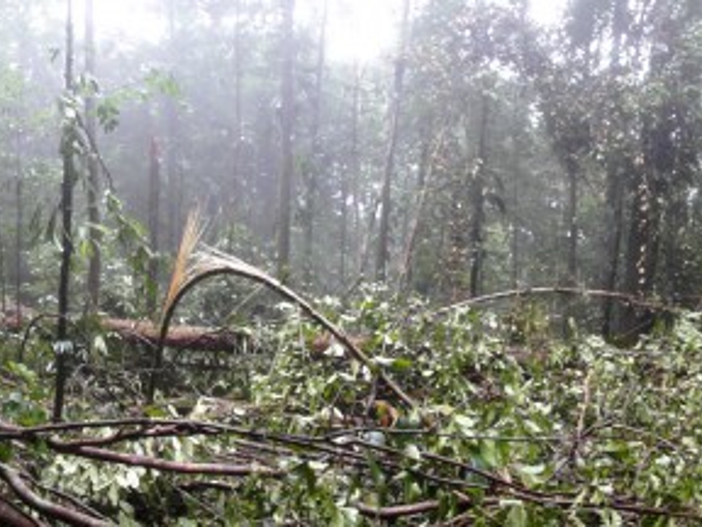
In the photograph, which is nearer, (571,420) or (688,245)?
(571,420)

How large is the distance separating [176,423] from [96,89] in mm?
1443

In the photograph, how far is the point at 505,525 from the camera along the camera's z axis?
2.09 metres

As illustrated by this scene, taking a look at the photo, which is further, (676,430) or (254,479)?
(676,430)

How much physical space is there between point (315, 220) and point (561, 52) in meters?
12.8

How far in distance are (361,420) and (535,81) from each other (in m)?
11.7

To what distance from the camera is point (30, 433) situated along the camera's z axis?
235 centimetres

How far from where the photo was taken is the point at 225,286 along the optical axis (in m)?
10.7

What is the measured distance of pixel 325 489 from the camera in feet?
6.82

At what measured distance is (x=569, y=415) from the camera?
167 inches

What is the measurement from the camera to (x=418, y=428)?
2.16 metres

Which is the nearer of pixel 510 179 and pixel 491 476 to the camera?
pixel 491 476

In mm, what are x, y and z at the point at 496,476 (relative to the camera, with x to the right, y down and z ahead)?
(342, 501, 2091)

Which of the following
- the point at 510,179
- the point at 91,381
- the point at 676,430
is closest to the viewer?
the point at 676,430

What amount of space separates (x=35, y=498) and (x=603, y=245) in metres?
19.6

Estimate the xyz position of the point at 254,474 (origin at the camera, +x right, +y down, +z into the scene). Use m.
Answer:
(-0.23, 0.51, 2.20)

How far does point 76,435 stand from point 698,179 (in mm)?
17913

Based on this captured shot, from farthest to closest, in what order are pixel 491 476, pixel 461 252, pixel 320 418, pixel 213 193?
pixel 213 193, pixel 461 252, pixel 320 418, pixel 491 476

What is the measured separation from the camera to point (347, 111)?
27284 millimetres

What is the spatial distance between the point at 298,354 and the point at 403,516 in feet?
4.42

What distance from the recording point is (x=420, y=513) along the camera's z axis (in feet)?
7.58

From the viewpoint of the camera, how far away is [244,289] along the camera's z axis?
1116cm

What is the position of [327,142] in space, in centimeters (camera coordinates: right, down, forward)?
(-66, -358, 2678)
